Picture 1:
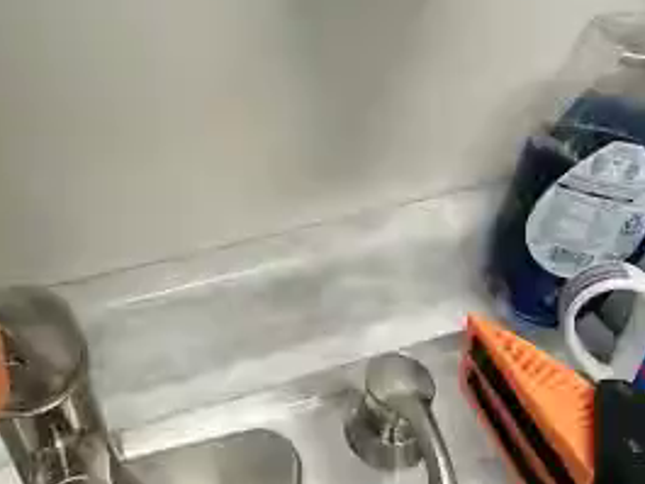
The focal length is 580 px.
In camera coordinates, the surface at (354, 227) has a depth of 0.41 meters.
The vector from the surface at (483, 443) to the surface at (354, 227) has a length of 0.17 meters.
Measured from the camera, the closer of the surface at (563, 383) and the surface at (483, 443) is the surface at (563, 383).
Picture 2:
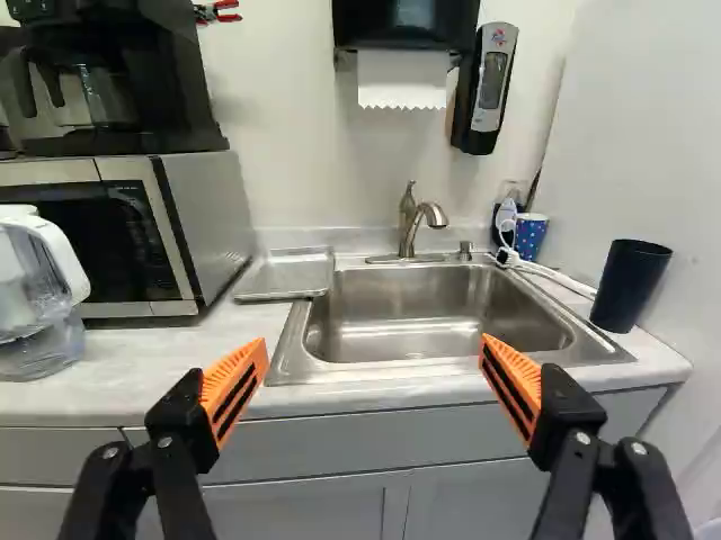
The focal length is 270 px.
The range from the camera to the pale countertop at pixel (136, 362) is 0.46 meters.
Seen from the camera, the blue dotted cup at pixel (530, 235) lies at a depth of 0.79 meters.
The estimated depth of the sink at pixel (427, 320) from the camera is 0.88 meters.
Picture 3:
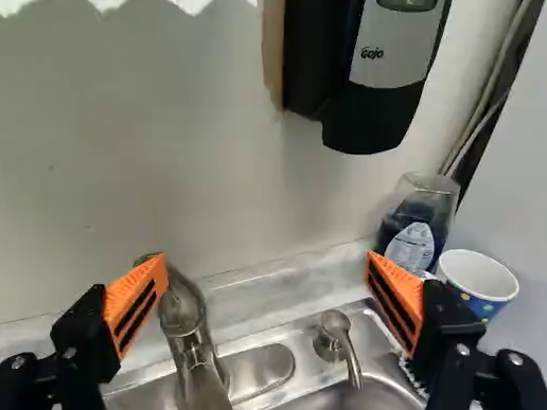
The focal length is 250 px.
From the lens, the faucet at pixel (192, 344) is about 0.26 meters away.
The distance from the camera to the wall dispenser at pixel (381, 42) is 0.19 meters.
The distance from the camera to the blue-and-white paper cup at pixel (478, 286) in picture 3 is 0.33 meters.
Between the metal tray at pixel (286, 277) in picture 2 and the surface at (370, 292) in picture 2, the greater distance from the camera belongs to the surface at (370, 292) in picture 2.
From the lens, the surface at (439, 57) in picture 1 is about 0.35 meters away.
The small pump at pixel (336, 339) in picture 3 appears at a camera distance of 0.36 meters.
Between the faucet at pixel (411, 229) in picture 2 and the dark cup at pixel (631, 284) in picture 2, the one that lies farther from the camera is the faucet.
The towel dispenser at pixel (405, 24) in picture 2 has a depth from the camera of 0.52 meters.
